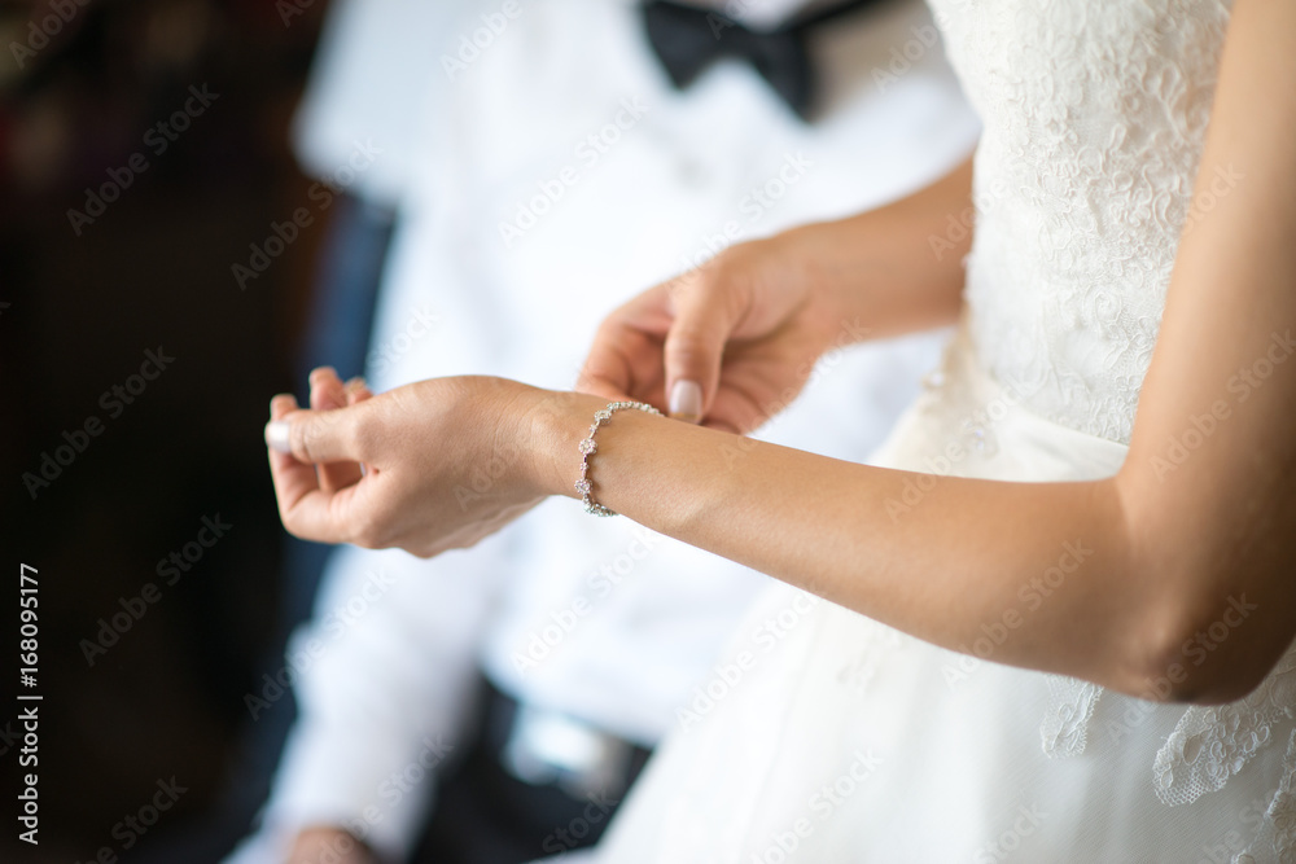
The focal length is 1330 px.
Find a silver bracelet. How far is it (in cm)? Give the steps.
Pixel: (594, 448)
Endpoints: (585, 511), (621, 402)
Apparent size = sqrt((621 - 585)**2 + (511 - 402)**2) = 115 px
Real size ~ 4.6 cm
Distance = focal length * real size / apparent size = 1330 * 4.6 / 115 = 53.2 cm
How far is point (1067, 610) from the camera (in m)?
0.46
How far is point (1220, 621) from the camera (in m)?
0.45
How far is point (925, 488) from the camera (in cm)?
48.6
